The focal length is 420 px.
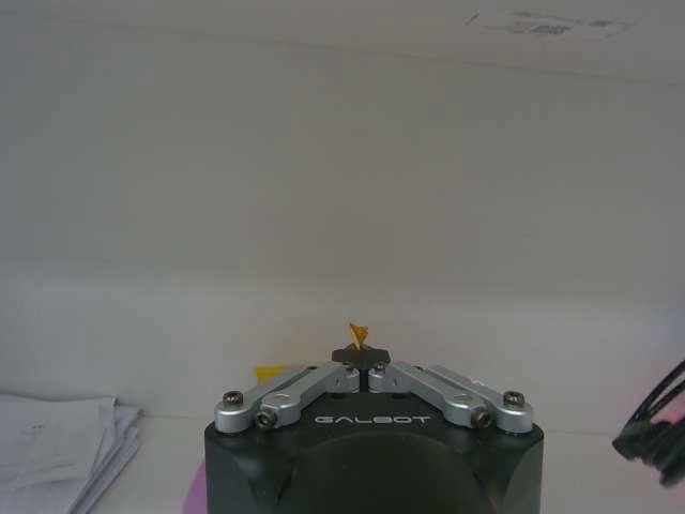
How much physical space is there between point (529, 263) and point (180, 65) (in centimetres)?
37.1

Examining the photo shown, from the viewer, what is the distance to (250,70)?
355mm

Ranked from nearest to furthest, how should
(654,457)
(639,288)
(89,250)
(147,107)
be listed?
1. (654,457)
2. (147,107)
3. (89,250)
4. (639,288)

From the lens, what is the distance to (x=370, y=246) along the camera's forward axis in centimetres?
40.7

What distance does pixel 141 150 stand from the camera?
1.208ft

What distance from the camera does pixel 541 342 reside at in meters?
0.442

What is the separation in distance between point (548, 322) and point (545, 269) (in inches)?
2.37

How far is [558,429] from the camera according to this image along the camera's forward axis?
1.524 feet

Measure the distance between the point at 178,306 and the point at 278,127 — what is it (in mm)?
199

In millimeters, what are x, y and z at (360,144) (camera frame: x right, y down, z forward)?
(21, -104, 376)

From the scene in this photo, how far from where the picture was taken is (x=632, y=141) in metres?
0.389

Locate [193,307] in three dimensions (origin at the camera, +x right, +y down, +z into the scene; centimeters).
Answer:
(-14.2, 4.7, 41.5)

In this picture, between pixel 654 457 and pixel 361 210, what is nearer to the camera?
pixel 654 457

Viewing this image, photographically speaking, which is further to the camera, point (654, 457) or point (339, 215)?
point (339, 215)

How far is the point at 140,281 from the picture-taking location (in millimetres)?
404

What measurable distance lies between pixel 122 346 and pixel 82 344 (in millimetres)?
38

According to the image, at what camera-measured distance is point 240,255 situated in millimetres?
404
